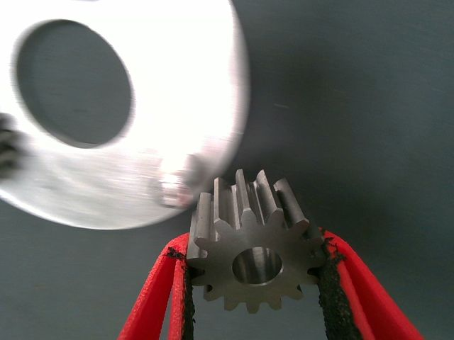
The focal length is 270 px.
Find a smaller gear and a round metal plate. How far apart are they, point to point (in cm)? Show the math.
Smaller gear: pixel (254, 244), depth ≈ 7.8 cm
Round metal plate: pixel (179, 47), depth ≈ 10.4 cm
Difference across the image ≈ 7.3 cm
Depth difference = 10.4 - 7.8 = 2.6 cm
Distance = √(difference across the image² + depth difference²) = √(7.3² + 2.6²) = 7.7 cm
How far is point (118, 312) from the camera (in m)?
0.17
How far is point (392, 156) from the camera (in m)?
0.13
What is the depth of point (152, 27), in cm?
10.1
